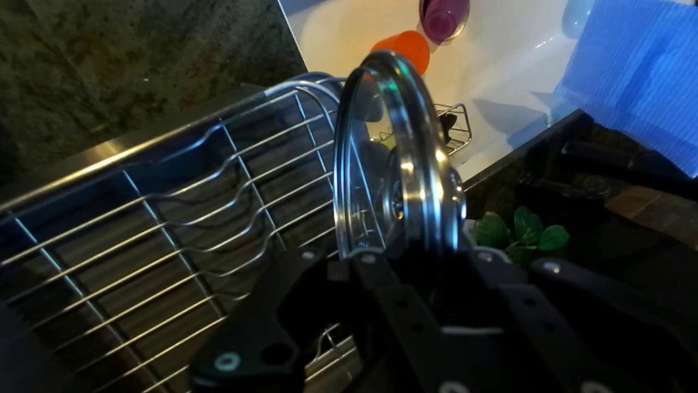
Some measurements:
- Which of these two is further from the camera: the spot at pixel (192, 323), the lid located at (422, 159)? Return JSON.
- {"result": "spot at pixel (192, 323)"}
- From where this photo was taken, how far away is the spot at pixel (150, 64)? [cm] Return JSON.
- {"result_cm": 36.7}
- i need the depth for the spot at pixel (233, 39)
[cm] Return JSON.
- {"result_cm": 39.0}
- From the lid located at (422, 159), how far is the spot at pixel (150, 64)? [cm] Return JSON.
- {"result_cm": 32.8}
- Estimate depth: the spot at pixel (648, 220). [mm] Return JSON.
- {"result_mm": 560}
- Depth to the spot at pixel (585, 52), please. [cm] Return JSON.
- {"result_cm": 58.3}
